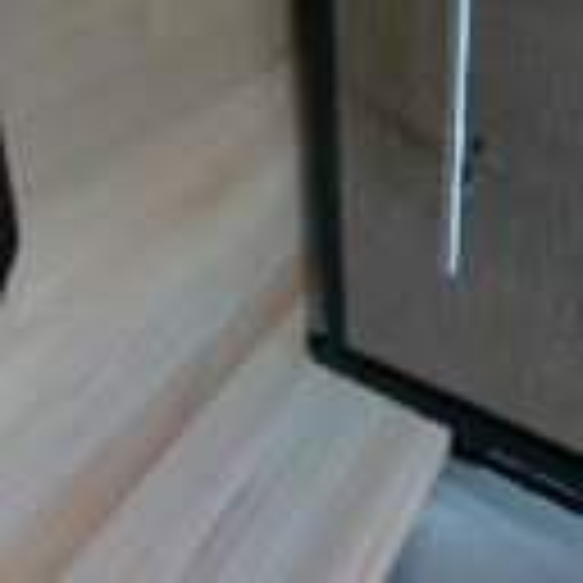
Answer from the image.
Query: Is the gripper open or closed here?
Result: I can't tell, because not enough of the gripper is visible to judge.
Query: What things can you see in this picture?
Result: Wooden surface, black-framed brownish panel, silver bar
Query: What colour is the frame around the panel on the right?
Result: The frame is black.
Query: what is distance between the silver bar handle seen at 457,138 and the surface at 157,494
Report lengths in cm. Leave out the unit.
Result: 24.6
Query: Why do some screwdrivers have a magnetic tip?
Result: A magnetic tip holds steel screws in place so they don't fall off while you line them up.
